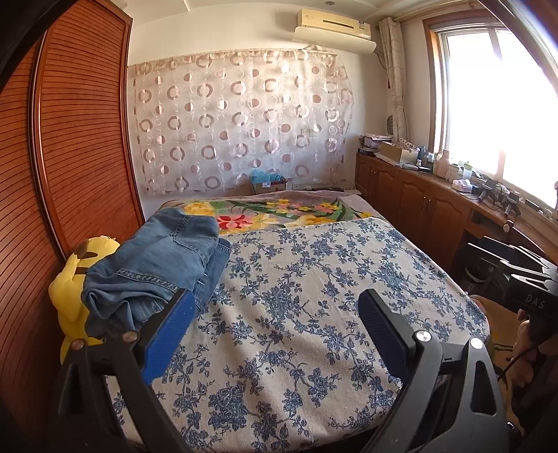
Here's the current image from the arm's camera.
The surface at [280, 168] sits 2.11 m from the camera.
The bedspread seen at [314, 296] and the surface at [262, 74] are 2.06 m apart.
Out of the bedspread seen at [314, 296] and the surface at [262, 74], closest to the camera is the bedspread seen at [314, 296].
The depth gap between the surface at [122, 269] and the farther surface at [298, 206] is 1.13 m.
